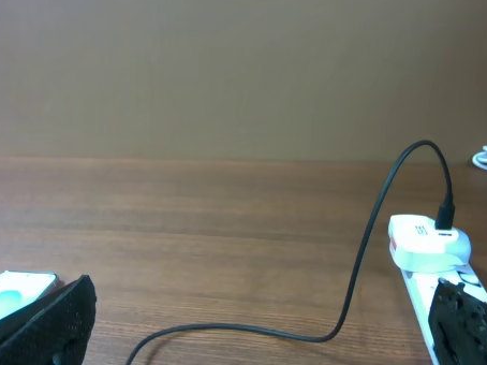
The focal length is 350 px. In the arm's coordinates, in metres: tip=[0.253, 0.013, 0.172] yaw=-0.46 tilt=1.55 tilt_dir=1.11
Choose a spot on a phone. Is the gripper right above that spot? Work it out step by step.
Phone: at (15, 289)
Going straight down, the gripper lands: below the picture
Offset right in the picture ≈ -0.251 m
Offset up in the picture ≈ 0.189 m
Picture right, in the arm's axes = (cos(yaw), sin(yaw)) = (cos(-0.46), sin(-0.46)) = (0.896, -0.444)
Picture up, in the arm's axes = (-sin(yaw), cos(yaw)) = (0.444, 0.896)
Move = offset right × picture right + offset up × picture up = -0.251 × (0.896, -0.444) + 0.189 × (0.444, 0.896) = (-0.141, 0.281) m
New position = tip + move = (0.253, 0.013) + (-0.141, 0.281) = (0.112, 0.294) m
Distance to move = √((-0.141)² + 0.281²) = 0.314 m
Lined up (within 0.02 m)? 0.314 ≥ 0.02, so no
